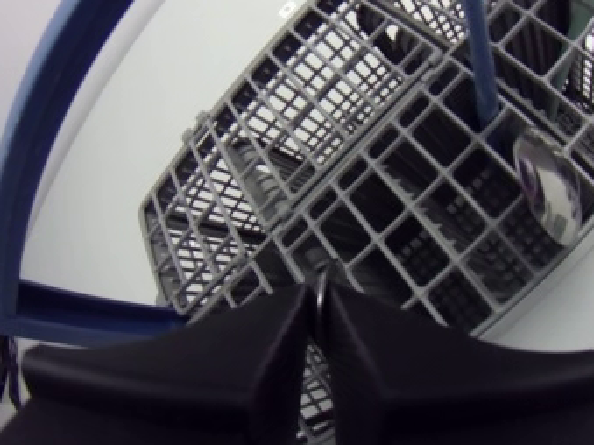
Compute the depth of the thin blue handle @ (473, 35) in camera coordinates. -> Around 6.1 cm.
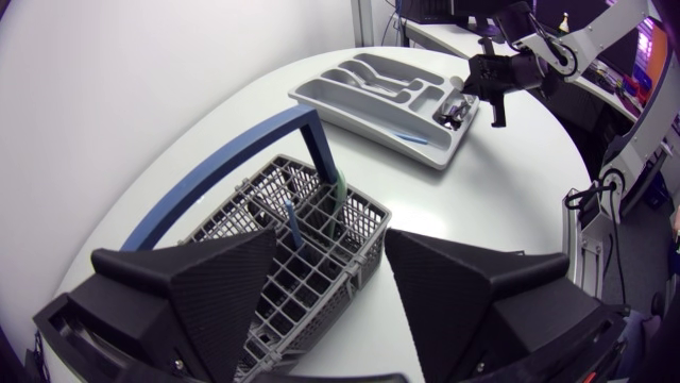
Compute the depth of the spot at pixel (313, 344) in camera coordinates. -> Around 21.8 cm.
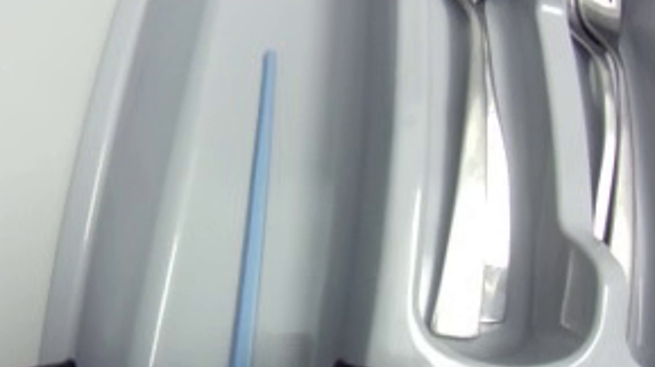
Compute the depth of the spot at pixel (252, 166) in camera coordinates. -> Around 18.0 cm.
